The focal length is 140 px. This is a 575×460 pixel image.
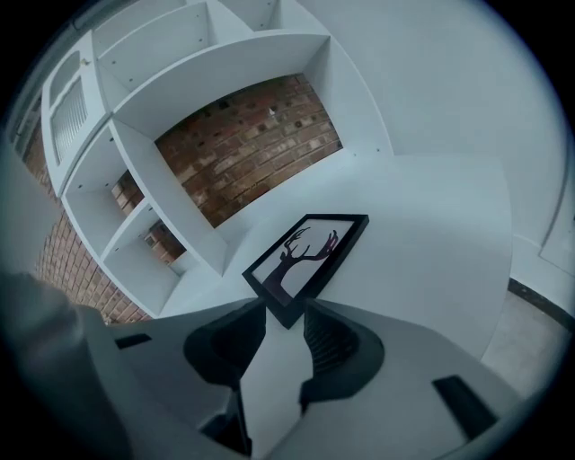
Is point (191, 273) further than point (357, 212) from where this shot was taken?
Yes

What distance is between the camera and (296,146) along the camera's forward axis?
57.7cm

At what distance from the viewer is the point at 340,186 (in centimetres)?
38.8

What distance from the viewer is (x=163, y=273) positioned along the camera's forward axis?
1.326 ft

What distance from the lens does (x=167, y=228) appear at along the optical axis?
487mm

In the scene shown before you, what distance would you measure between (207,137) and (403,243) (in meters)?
0.694

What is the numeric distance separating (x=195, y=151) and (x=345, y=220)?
0.607 meters

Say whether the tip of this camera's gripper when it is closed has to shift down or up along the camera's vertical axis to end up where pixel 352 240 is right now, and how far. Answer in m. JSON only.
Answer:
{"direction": "up", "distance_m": 0.042}

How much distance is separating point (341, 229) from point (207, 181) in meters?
0.544

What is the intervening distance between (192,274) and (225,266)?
7.58 inches

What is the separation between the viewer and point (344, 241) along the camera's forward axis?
192mm

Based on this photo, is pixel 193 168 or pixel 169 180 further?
pixel 193 168

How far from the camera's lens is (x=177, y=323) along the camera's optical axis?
0.050 m

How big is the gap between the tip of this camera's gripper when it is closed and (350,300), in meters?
0.082

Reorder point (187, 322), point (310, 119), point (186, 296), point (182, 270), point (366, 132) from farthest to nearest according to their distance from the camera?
point (310, 119), point (182, 270), point (366, 132), point (186, 296), point (187, 322)

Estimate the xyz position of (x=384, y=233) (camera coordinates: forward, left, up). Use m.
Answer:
(0.172, -0.144, 0.000)

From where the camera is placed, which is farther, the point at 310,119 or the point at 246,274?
the point at 310,119

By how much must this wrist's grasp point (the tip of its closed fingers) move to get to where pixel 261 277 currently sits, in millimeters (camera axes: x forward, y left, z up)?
(117, 33, -22)

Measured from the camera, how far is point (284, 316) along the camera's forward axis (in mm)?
143

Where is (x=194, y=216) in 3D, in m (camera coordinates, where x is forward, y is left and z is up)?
(0.370, 0.279, 0.050)

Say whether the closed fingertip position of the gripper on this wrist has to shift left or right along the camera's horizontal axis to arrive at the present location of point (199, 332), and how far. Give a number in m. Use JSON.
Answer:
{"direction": "left", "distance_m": 0.032}

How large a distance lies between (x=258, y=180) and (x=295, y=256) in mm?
460

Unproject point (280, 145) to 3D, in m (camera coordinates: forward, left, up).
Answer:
(0.552, 0.021, 0.401)

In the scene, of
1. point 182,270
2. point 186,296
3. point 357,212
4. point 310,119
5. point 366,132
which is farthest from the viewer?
point 310,119

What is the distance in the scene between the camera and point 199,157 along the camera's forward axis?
0.458 metres

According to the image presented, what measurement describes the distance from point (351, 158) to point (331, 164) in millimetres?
125

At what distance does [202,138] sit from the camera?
0.438 m
